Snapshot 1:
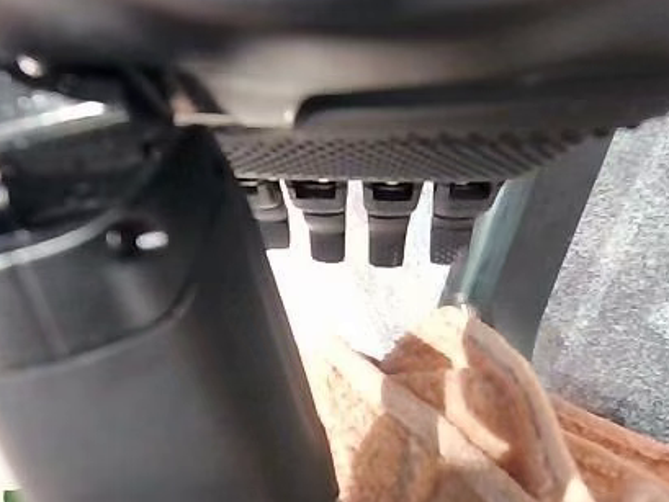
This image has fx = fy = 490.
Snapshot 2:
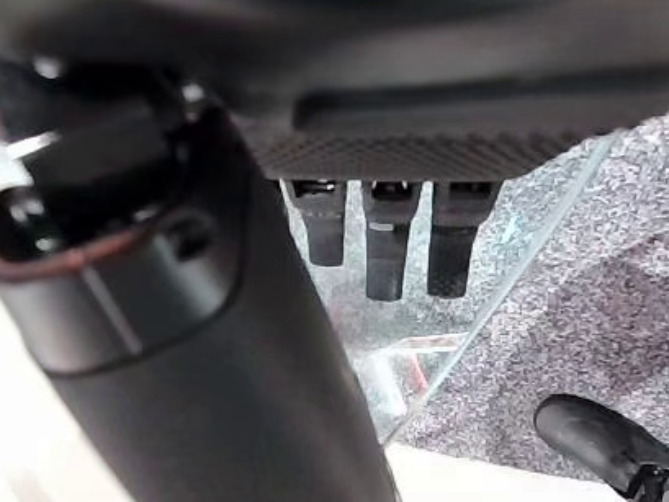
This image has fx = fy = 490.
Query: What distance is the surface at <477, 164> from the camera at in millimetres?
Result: 82 millimetres.
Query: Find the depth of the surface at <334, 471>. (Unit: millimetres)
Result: 80 millimetres.
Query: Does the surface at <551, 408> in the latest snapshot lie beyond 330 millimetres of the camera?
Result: Yes.
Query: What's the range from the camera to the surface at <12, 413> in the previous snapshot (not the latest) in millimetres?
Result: 57 millimetres.
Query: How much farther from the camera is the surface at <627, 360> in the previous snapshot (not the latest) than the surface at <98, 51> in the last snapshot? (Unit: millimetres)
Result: 519 millimetres.
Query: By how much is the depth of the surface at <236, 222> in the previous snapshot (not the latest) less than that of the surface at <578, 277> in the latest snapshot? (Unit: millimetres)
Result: 454 millimetres.
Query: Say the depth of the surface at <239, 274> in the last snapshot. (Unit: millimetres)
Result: 62 millimetres.
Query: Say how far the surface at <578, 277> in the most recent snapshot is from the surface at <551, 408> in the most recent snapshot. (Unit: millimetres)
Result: 147 millimetres.
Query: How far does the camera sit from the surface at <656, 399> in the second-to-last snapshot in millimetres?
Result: 537 millimetres.
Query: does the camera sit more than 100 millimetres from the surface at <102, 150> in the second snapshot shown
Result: No.
